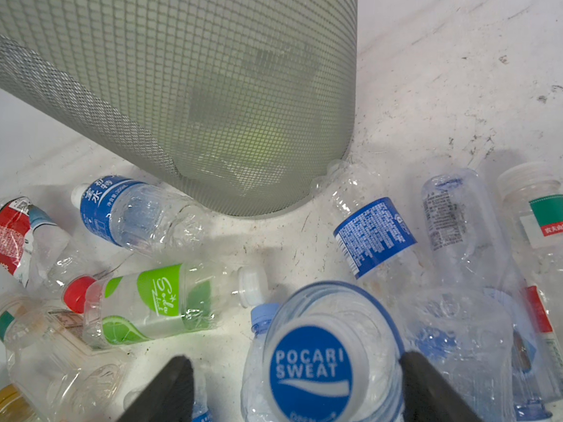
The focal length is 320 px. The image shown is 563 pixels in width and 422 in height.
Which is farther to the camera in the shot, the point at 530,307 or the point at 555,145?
the point at 555,145

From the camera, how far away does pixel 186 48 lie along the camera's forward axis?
13.1 cm

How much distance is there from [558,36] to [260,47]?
1.166 ft

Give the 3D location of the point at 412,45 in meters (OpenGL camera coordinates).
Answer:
(0.152, 0.181, -0.355)

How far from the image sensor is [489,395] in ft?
0.65

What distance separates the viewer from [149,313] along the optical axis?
281mm

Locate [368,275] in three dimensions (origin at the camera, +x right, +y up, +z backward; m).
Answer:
(0.067, -0.046, -0.251)

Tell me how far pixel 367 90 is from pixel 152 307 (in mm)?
298

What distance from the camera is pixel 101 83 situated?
0.13 metres

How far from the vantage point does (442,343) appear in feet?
0.77

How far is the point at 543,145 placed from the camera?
0.29 metres

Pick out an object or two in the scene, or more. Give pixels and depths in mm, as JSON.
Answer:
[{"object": "POCARI SWEAT bottle", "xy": [311, 375], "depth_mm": 96}]

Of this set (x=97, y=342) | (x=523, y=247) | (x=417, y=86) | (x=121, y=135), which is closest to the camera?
(x=121, y=135)

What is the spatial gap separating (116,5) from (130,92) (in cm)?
4.2

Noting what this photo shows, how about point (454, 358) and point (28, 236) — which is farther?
point (28, 236)

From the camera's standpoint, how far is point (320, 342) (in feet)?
0.32

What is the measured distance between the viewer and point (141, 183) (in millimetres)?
340

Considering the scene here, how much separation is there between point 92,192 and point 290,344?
1.024 feet
